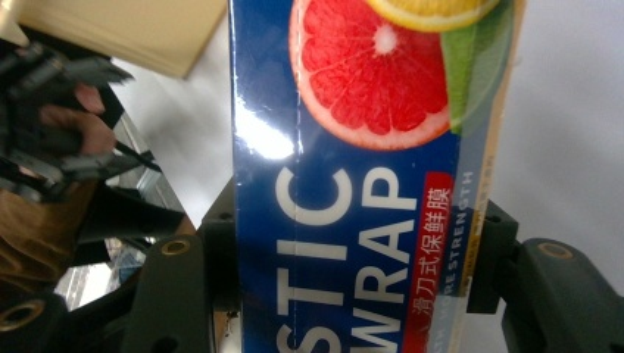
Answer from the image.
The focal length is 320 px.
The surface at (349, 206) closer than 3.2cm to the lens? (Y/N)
N
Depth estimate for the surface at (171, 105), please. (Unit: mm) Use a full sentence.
The z-distance from the camera to the surface at (171, 105) is 365mm.
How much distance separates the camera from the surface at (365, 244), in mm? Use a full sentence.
The camera is separated from the surface at (365, 244) by 65mm.
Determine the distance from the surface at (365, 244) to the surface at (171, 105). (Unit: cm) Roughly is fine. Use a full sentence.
The actual distance between the surface at (365, 244) and the surface at (171, 105) is close to 36cm.
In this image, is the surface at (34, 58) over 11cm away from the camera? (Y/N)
Y
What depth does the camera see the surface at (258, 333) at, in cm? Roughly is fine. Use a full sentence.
The surface at (258, 333) appears at a camera distance of 8cm.
